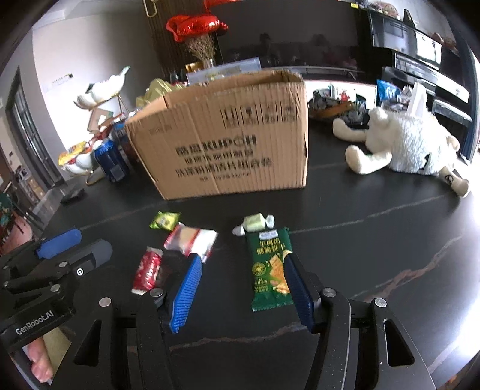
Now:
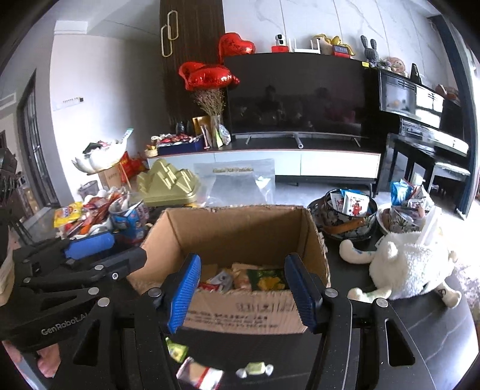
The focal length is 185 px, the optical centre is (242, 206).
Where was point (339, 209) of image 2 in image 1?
[327, 97]
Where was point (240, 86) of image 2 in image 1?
[231, 34]
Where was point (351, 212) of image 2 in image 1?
[339, 99]
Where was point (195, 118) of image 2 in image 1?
[188, 65]
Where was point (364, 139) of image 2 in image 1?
[361, 73]
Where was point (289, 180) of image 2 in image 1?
hidden
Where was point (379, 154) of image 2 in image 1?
[375, 87]
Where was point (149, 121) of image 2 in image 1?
[142, 81]
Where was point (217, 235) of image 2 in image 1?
hidden
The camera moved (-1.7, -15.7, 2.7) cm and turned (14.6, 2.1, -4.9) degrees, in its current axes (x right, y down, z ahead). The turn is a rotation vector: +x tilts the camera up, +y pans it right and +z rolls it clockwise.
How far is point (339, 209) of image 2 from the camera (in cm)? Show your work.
Match in image 1: (327, 97)
Lens distortion: too large to triangulate
Estimated depth: about 40.6 cm
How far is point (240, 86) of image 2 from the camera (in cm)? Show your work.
Match in image 1: (231, 34)
Lens distortion: too large to triangulate
Estimated depth: about 128.4 cm
